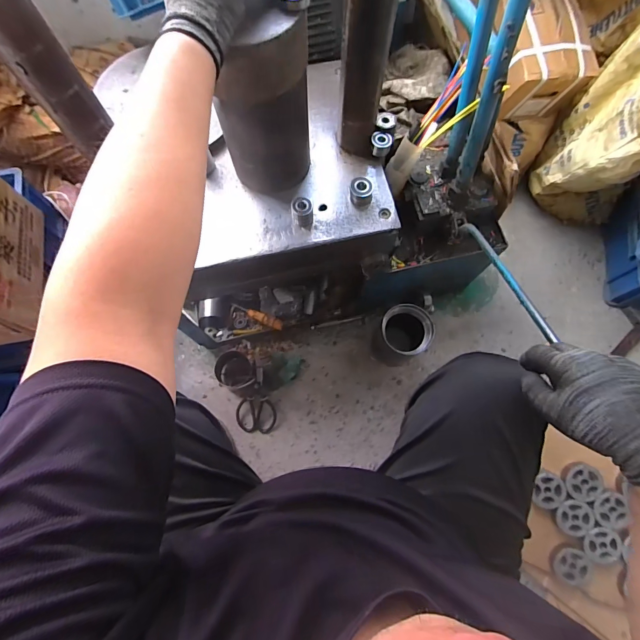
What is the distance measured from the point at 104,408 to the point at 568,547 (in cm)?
101.8

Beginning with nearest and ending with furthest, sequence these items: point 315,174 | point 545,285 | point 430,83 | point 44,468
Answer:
point 44,468 < point 315,174 < point 430,83 < point 545,285

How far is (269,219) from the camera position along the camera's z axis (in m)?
0.600

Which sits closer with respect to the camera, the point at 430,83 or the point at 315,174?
the point at 315,174

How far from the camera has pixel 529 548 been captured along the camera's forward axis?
2.752 ft

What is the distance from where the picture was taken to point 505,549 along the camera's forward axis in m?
0.469

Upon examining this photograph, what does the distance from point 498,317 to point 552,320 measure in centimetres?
17.8

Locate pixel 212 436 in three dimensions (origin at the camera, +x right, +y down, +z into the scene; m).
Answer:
(-0.162, 0.175, 0.544)

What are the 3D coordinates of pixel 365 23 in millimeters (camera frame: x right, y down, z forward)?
(55, -365, 445)

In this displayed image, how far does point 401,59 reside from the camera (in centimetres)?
88.8

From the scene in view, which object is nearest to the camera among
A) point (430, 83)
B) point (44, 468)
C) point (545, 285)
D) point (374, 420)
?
point (44, 468)

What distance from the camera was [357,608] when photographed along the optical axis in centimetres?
24.2

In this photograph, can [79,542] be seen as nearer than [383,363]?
Yes

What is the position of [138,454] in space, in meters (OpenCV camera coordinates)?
(-0.110, 0.082, 0.219)

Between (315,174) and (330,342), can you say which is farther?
(330,342)

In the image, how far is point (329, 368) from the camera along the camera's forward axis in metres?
0.974

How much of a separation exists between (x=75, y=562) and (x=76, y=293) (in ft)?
0.490

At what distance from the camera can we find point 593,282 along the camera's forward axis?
107.3 cm

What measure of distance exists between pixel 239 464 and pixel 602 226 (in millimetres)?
1234

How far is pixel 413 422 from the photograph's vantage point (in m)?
0.544

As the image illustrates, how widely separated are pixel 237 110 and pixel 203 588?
1.594 feet

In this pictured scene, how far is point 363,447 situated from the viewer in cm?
92.3

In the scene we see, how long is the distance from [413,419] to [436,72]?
717 millimetres
